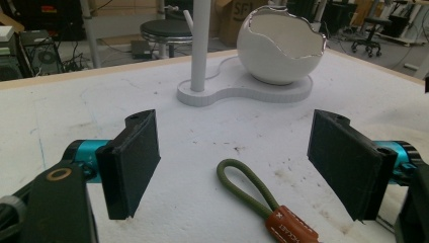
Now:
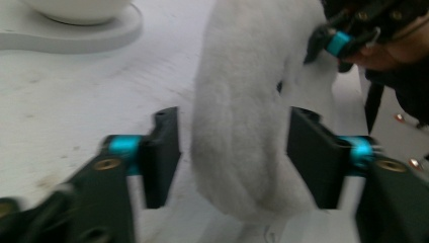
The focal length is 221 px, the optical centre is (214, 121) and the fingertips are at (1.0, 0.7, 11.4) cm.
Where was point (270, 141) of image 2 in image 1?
out of view
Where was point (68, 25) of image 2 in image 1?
[267, 84]
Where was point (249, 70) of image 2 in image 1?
out of view
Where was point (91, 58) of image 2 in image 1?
[282, 106]
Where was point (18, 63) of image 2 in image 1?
[246, 105]
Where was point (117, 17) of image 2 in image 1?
[296, 80]
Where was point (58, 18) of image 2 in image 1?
[262, 79]
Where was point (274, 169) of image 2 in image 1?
out of view
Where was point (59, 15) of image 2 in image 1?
[263, 77]
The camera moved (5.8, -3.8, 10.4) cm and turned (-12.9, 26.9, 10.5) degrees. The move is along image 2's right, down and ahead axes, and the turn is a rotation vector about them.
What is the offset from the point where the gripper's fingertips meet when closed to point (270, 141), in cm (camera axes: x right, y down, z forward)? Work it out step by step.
Match in image 1: out of view, so can't triangulate
Estimated depth ≈ 11.2 cm
Right of the camera = (x - centre x) × depth / focal length = (270 - 214) × 11.2 / 221 = 2.8 cm
Down from the camera = (y - centre y) × depth / focal length = (141 - 121) × 11.2 / 221 = 1.0 cm
From the fingertips = (right, down, depth) - fingertips = (2.8, 1.0, 11.2) - (1.0, 0.7, 11.4) = (1.8, 0.3, -0.2) cm
If I closed now, would that point be between the fingertips? yes
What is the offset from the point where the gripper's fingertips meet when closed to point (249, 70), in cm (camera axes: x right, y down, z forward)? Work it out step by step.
Match in image 1: out of view, so can't triangulate
Estimated depth ≈ 12.1 cm
Right of the camera = (x - centre x) × depth / focal length = (249 - 214) × 12.1 / 221 = 1.9 cm
Down from the camera = (y - centre y) × depth / focal length = (70 - 121) × 12.1 / 221 = -2.8 cm
From the fingertips = (right, down, depth) - fingertips = (1.9, -2.8, 12.1) - (1.0, 0.7, 11.4) = (0.9, -3.5, 0.7) cm
If I closed now, would that point be between the fingertips? no
